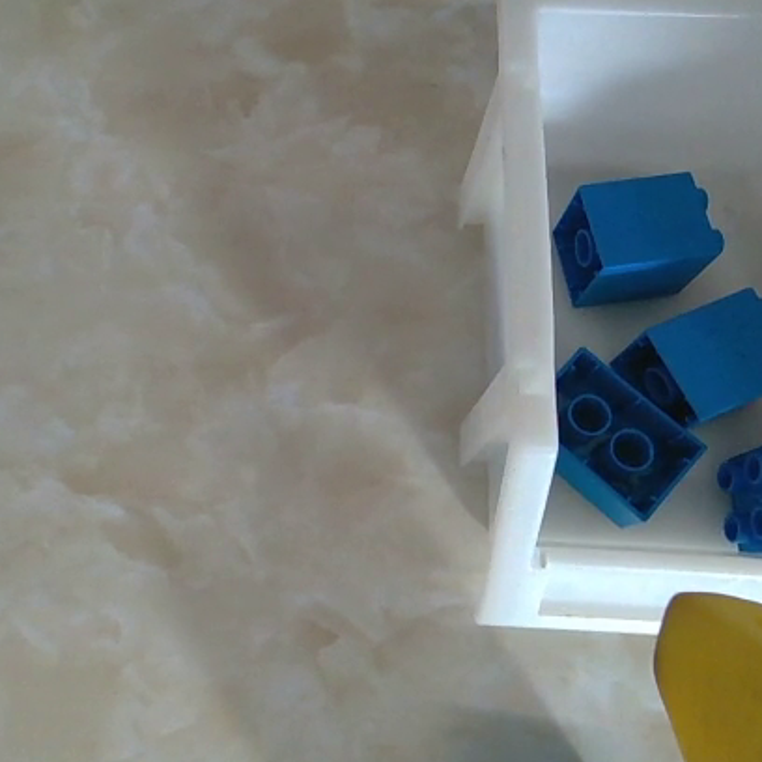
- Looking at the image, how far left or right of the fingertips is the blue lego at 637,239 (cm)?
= 11.2 to the right
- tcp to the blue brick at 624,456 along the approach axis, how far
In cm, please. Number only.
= 12.3
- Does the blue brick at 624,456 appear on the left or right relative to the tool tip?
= right
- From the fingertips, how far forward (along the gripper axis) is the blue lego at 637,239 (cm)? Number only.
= 16.1
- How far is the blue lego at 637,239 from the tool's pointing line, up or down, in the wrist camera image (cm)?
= 0.3 up
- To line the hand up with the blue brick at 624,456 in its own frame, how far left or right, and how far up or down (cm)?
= 10.4 to the right / 5.5 down
